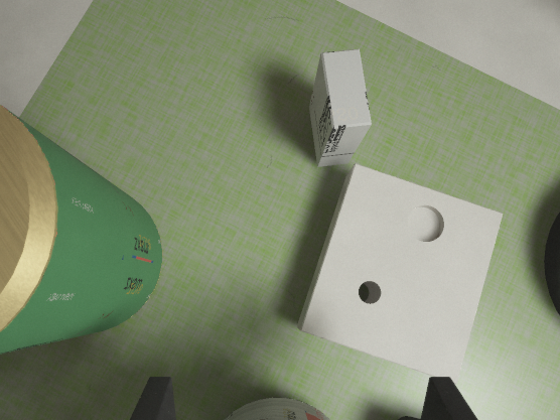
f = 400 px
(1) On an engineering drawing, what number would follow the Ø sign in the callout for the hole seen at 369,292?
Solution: About 1 centimetre.
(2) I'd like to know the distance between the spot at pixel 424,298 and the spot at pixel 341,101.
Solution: About 10 centimetres.
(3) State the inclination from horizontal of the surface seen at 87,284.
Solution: About 90 deg.
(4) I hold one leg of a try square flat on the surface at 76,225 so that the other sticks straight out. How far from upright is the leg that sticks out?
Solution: About 90 deg.
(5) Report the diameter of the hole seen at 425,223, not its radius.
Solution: About 2 centimetres.
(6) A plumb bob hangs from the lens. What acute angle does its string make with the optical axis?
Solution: About 12 deg.
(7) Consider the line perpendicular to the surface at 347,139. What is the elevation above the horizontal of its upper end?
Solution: About 0 deg.
